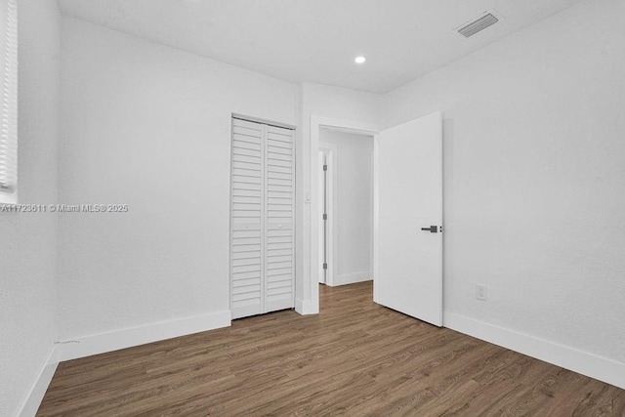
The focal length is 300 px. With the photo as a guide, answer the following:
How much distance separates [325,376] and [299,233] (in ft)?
5.16

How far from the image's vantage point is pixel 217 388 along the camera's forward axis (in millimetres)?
1821

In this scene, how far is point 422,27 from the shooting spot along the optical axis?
7.59 feet

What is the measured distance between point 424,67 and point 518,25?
83 cm

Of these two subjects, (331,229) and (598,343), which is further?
(331,229)

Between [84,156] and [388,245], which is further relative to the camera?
[388,245]

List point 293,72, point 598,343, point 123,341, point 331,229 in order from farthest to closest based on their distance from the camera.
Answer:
point 331,229, point 293,72, point 123,341, point 598,343

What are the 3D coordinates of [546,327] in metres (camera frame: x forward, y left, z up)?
(2.18, -1.71, -0.87)

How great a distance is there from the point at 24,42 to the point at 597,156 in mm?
3395

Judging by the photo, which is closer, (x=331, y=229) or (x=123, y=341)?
(x=123, y=341)

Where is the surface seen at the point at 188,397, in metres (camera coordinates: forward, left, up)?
(1.72, 0.71, -1.09)

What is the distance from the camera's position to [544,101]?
87.9 inches

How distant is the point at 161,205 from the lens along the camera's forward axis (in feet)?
8.28

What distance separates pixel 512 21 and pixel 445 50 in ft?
1.68

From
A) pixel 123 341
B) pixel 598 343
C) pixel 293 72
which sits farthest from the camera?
pixel 293 72

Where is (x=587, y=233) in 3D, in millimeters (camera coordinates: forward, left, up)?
(2006, -1852, -171)

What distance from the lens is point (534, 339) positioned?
2234 mm

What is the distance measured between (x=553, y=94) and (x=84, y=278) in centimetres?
371

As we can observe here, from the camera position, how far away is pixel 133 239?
94.2 inches

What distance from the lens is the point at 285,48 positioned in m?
2.60

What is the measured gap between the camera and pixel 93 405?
1649 millimetres

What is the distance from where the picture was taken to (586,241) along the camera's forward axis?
79.1 inches

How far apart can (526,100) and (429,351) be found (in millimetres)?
2107
